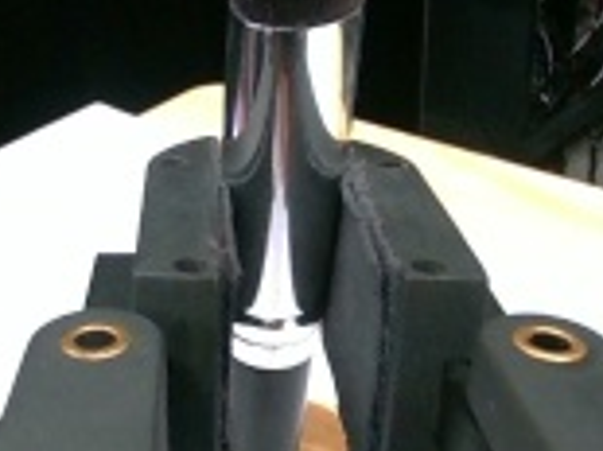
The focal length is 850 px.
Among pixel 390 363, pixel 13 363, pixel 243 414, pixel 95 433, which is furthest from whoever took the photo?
pixel 13 363

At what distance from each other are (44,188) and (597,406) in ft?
1.376

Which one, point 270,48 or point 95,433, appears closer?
point 95,433

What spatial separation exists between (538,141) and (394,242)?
168.2cm

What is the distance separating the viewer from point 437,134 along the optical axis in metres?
1.551

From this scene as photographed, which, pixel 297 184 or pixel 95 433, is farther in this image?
pixel 297 184

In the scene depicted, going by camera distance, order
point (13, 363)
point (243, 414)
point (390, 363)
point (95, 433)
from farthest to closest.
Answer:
point (13, 363), point (243, 414), point (390, 363), point (95, 433)

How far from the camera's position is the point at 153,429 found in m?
0.060

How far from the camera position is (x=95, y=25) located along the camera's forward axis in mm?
1368

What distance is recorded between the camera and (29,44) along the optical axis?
129.8 centimetres

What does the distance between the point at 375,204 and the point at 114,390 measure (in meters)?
0.038

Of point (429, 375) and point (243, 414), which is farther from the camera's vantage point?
point (243, 414)

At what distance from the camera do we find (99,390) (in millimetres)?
63

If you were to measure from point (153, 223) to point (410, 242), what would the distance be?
0.083 ft

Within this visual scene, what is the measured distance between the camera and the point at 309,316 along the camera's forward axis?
0.330 feet

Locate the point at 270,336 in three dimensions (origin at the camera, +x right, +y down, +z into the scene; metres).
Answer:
(-0.004, 0.013, 0.100)

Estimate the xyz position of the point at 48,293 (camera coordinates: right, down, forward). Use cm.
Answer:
(-11.4, 3.1, 37.1)

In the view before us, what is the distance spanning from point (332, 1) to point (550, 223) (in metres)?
0.352

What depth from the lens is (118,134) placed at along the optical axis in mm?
503

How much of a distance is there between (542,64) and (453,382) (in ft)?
5.625

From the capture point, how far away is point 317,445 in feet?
0.650

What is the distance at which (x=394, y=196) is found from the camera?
0.093 m

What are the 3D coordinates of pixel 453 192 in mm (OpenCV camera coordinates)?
(76, -17, 444)
